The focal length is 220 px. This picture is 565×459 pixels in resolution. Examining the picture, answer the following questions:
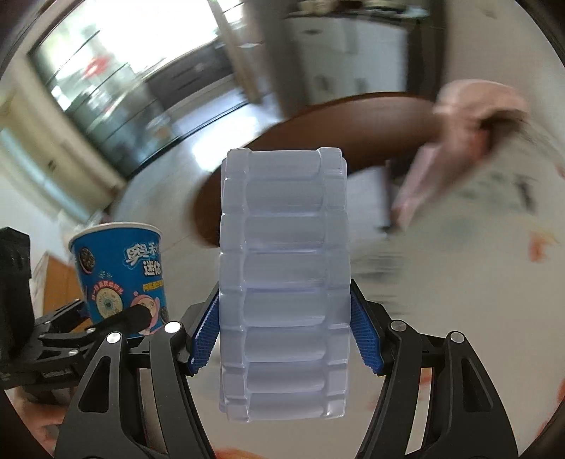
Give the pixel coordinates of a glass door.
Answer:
(105,88)

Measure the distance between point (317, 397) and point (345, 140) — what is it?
1.075ft

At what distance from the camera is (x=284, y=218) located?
0.11 m

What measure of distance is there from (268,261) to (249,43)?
1.67 metres

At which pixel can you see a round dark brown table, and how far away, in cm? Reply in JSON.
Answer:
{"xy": [353, 127], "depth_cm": 30.5}

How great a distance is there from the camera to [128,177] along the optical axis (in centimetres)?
200.7

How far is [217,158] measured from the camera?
5.150ft

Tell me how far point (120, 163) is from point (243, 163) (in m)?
2.62

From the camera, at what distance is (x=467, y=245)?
0.54 metres

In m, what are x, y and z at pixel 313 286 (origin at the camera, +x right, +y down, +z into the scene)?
(0.013, 0.028, 0.102)

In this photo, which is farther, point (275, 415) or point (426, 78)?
point (426, 78)

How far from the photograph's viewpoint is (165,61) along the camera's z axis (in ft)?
5.94

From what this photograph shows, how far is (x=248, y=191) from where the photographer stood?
0.11 meters

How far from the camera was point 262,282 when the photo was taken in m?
0.10

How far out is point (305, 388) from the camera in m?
0.09

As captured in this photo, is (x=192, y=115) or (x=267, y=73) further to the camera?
(x=192, y=115)

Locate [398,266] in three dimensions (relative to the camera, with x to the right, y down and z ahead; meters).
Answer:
(0.343, 0.115, 0.592)

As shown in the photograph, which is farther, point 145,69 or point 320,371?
point 145,69

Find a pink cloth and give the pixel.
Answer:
(469, 117)

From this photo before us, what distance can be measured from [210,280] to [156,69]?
106.08 inches
